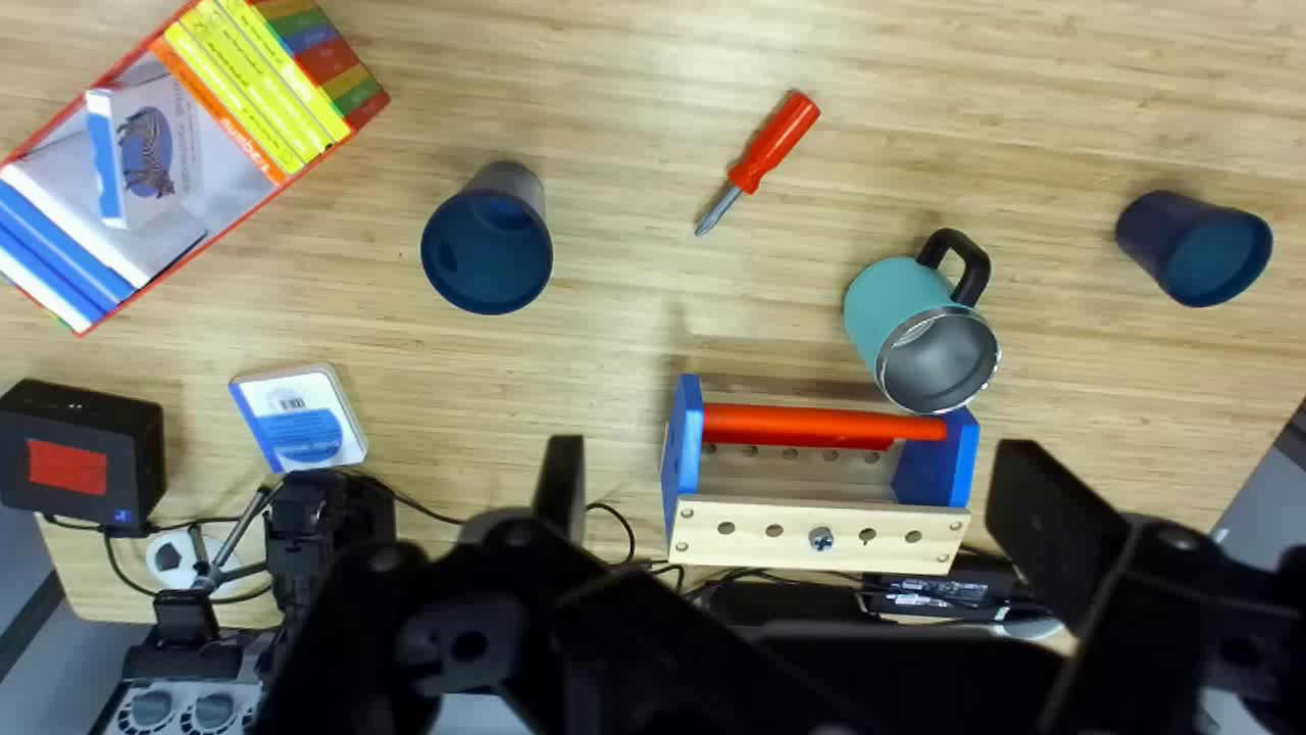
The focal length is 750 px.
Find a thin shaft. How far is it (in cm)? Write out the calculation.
Location: (732, 192)
Edges: (696, 235), (736, 186)
Size in the image = sqrt((736 - 696)^2 + (235 - 186)^2) = 63 px
Real size ≈ 5.1 cm
Depth = focal length * real size / size in the image = 750 * 5.1 / 63 = 60.7 cm
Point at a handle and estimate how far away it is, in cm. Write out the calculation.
Location: (787, 129)
Edges: (739, 186), (809, 99)
Size in the image = sqrt((809 - 739)^2 + (186 - 99)^2) = 112 px
Real size ≈ 8.1 cm
Depth = focal length * real size / size in the image = 750 * 8.1 / 112 = 54.2 cm
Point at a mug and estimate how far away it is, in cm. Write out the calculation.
Location: (918, 330)
Edges: (897, 257), (971, 398)
Size in the image = sqrt((971 - 897)^2 + (398 - 257)^2) = 159 px
Real size ≈ 13.2 cm
Depth = focal length * real size / size in the image = 750 * 13.2 / 159 = 62.3 cm
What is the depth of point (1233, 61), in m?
0.575
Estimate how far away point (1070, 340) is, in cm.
70.2
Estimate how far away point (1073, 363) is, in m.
0.717
